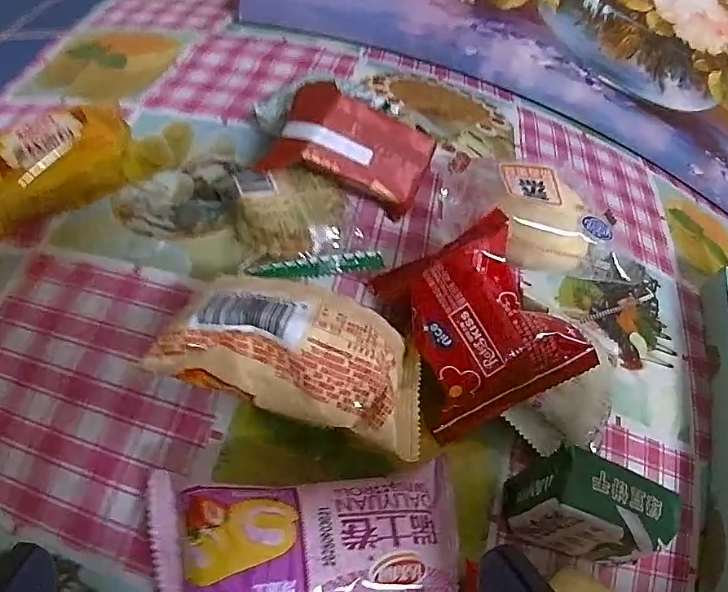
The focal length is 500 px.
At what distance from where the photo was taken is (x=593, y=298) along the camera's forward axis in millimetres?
264

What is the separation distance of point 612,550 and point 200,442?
17.0cm

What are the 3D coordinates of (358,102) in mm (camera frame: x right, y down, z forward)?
(1, -94, 232)

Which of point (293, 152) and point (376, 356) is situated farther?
point (293, 152)

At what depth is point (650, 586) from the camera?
17.9 cm

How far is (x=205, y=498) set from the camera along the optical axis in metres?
0.14

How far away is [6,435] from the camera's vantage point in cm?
15.9

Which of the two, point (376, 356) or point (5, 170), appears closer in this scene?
point (376, 356)

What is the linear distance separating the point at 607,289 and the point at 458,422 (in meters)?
0.14

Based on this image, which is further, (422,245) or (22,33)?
(22,33)

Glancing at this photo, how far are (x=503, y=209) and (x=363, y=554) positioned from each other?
6.44 inches

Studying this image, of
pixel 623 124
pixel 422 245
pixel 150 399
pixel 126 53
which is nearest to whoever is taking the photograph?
pixel 150 399

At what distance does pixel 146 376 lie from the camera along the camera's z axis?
18.7 centimetres

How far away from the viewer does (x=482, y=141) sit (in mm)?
321

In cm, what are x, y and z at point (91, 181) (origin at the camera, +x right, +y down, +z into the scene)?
(-13.3, -6.5, 22.4)

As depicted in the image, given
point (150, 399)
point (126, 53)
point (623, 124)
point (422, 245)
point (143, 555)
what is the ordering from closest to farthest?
1. point (143, 555)
2. point (150, 399)
3. point (422, 245)
4. point (126, 53)
5. point (623, 124)

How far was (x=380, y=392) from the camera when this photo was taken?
0.527ft

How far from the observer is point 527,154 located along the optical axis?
32.6 cm

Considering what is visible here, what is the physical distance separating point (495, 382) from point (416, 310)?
0.04m

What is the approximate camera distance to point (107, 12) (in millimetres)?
372

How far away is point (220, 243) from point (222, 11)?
283 mm

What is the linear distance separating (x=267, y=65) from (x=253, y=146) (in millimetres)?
98

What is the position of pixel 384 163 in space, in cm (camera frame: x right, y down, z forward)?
(1.2, -6.5, 24.1)
